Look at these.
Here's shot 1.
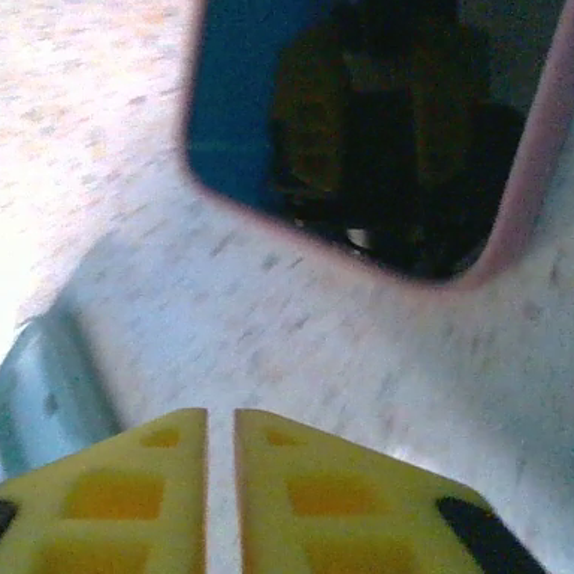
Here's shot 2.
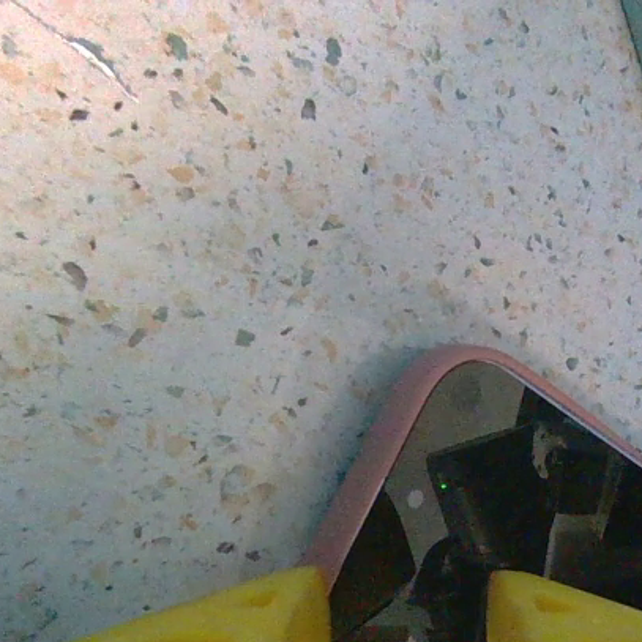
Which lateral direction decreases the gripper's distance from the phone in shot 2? right
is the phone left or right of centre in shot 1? right
